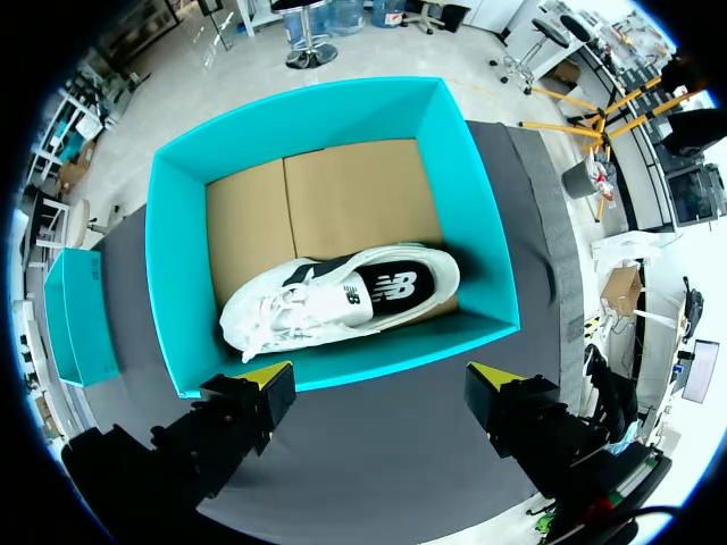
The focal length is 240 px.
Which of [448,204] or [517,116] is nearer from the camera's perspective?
[448,204]

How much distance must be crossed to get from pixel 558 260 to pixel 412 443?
1.405 ft

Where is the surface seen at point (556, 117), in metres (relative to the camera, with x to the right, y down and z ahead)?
(1.518, -1.412, 1.287)

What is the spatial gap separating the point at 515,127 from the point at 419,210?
31.6 cm

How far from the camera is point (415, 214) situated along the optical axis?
332 millimetres

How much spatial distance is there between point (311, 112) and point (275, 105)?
4.9cm

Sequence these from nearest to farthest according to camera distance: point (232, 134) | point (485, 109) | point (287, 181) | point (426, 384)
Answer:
point (232, 134)
point (287, 181)
point (426, 384)
point (485, 109)

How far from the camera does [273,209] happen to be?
308mm

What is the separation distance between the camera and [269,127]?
8.96 inches

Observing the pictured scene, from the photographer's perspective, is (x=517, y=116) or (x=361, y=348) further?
(x=517, y=116)

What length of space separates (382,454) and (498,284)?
0.331 m

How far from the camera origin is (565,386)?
0.374 m

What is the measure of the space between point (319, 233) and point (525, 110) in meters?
1.955

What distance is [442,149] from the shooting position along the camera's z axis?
10.39 inches

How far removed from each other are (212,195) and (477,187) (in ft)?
1.243

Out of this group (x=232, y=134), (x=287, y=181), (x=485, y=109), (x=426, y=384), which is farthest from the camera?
(x=485, y=109)

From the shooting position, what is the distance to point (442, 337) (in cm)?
23.4

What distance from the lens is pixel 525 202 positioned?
1.188 ft

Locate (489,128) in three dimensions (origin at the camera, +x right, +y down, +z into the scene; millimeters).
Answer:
(206, -290, 359)

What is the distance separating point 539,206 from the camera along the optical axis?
1.203ft

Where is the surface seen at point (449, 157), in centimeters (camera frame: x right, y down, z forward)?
(8.2, -14.8, 25.5)

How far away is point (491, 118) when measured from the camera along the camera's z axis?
1.204 m

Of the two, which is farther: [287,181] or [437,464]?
[437,464]
